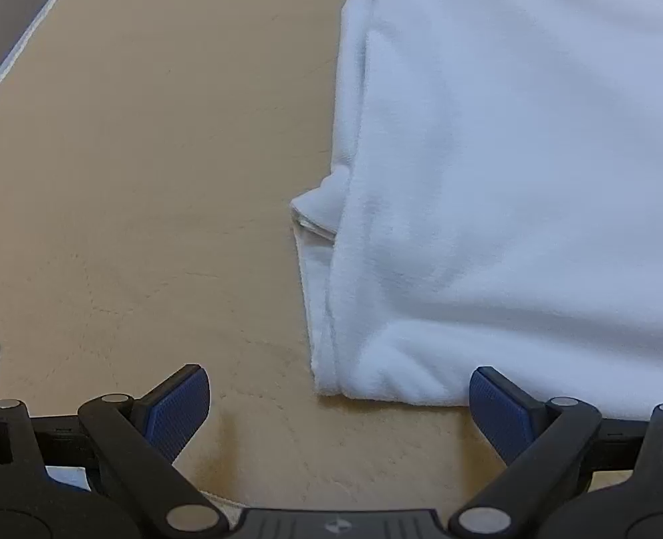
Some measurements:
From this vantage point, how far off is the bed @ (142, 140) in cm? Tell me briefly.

Depth: 26.6cm.

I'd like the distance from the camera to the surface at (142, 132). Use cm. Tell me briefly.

Close to 26.8cm.

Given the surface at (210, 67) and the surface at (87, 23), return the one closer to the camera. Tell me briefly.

Going with the surface at (210, 67).

